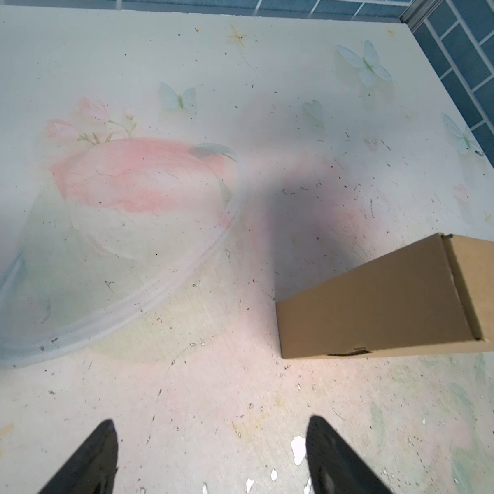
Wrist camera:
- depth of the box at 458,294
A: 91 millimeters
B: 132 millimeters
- B
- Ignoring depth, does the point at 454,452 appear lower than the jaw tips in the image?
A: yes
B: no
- A
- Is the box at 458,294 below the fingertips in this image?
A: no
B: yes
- A
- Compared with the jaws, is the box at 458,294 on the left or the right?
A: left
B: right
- B
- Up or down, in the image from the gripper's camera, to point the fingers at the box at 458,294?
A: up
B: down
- A
